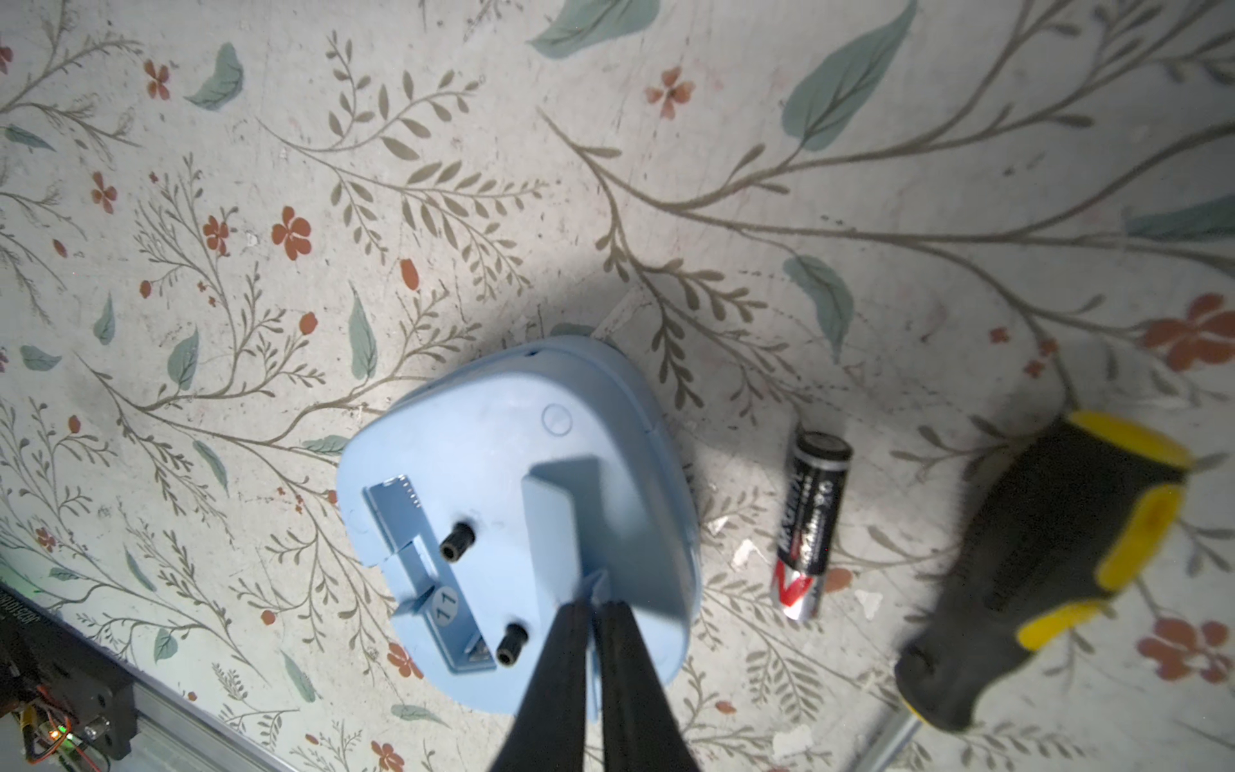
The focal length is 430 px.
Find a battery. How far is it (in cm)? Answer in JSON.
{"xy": [821, 451], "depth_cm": 10.9}
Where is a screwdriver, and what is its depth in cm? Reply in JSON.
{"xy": [1070, 526], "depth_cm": 8.8}
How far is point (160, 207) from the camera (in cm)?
16.4
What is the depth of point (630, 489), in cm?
9.6
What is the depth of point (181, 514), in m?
0.208
